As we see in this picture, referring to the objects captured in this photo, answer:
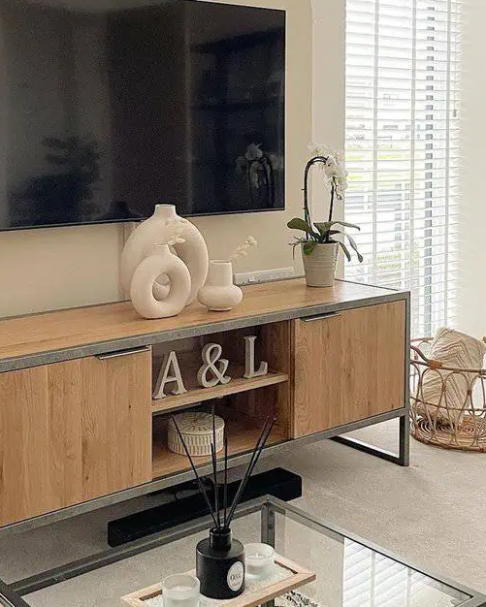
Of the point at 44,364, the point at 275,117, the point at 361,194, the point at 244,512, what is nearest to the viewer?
the point at 244,512

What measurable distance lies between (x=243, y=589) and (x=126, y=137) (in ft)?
5.47

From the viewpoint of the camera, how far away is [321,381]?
3188mm

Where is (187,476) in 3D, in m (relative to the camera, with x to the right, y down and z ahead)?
(-0.17, 0.52, 2.86)

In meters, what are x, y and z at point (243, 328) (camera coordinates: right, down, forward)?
(0.00, 0.08, 3.26)

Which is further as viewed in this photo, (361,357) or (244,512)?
(361,357)

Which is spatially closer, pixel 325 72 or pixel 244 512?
pixel 244 512

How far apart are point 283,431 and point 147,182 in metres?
0.95

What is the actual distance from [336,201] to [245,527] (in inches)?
84.5

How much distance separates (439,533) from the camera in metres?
2.95

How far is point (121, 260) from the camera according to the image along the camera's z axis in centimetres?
312

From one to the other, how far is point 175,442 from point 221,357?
456mm

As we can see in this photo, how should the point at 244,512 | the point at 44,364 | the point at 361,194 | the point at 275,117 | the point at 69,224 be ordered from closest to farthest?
1. the point at 244,512
2. the point at 44,364
3. the point at 69,224
4. the point at 275,117
5. the point at 361,194

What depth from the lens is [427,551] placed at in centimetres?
282

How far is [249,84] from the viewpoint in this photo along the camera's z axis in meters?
3.34

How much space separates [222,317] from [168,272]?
0.72 feet

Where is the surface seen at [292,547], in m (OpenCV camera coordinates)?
(0.10, 0.50, 1.96)

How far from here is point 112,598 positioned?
174cm

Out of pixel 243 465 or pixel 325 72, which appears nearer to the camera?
pixel 243 465

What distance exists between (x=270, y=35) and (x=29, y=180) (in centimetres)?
118

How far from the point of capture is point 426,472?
3.46 meters

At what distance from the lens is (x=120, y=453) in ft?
8.64

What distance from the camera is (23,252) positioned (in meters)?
2.90
